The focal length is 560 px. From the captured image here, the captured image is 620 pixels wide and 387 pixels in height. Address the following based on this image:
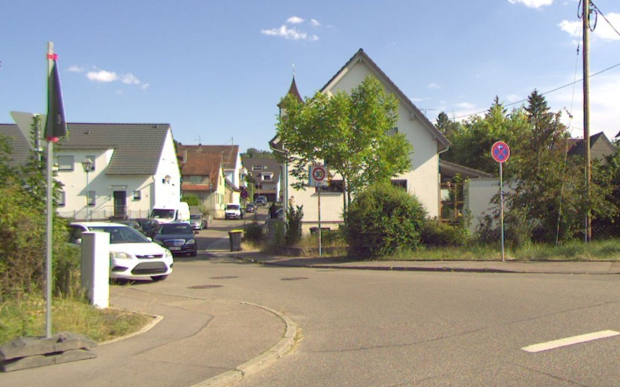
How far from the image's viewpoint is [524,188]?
19.0m

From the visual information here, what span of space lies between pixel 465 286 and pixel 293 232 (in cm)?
1398

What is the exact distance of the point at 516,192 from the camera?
18.9 meters

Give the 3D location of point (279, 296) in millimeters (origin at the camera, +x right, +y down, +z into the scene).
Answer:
(-526, 1827, 10355)

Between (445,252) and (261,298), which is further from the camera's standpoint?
(445,252)

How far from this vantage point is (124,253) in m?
13.9

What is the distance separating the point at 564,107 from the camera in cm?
1844

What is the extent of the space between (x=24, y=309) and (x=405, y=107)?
84.5 ft

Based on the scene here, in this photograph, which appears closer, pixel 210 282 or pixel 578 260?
pixel 210 282

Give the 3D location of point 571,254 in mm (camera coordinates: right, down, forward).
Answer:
(7468, 1670, 15099)

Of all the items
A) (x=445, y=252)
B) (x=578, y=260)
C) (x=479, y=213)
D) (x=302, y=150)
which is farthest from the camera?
(x=302, y=150)

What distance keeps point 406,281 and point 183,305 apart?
16.8ft

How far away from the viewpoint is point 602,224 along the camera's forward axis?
20894mm

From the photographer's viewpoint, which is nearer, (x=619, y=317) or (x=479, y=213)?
(x=619, y=317)

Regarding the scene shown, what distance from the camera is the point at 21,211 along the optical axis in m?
8.47

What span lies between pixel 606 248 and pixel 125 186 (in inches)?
1724

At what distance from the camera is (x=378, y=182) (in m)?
19.8

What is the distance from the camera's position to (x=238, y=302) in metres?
9.12

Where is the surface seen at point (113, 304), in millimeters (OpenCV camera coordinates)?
(-3061, 1689, 9247)

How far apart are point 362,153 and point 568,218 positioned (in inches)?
414

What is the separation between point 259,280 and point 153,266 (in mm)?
2897

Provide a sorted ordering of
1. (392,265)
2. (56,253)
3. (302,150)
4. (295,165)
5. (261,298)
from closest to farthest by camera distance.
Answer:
(56,253), (261,298), (392,265), (302,150), (295,165)

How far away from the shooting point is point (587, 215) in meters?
21.5
